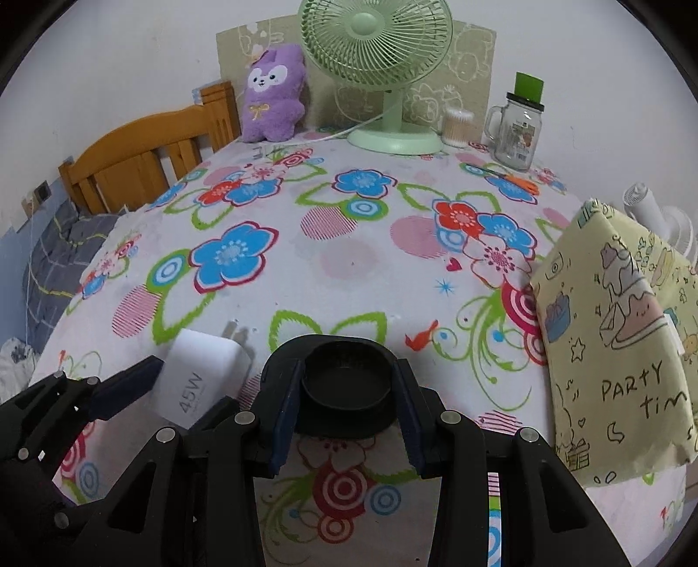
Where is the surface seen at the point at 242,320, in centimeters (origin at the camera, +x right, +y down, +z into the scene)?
(-7.3, 1.5, 17.8)

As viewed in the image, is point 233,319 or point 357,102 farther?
point 357,102

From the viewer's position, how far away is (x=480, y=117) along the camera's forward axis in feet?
1.396

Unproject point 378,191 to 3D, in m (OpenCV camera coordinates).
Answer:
(0.035, -0.123, 0.290)

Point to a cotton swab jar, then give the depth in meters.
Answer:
[456, 127], 0.400 meters

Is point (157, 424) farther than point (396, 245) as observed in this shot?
No

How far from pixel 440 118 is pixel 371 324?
1.716 ft

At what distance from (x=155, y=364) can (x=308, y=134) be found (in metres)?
0.500

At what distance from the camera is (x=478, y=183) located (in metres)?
0.317

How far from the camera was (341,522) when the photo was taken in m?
0.098

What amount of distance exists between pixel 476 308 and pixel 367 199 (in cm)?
16.7

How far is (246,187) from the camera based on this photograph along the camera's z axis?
0.313m

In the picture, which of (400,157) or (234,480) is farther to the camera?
(400,157)

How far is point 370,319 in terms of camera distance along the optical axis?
0.177 metres

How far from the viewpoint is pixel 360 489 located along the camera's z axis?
110 mm

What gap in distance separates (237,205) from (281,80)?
312 mm

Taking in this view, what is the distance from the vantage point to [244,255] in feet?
0.731

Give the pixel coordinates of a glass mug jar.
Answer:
(519, 131)

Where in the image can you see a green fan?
(384,66)

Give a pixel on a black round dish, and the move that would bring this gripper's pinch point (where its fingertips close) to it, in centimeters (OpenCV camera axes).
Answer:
(345, 384), offset (-0.2, 0.2, -1.1)

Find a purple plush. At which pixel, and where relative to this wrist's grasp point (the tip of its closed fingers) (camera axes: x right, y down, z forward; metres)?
[273, 96], offset (-0.138, -0.413, 0.253)

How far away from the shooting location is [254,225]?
9.91 inches
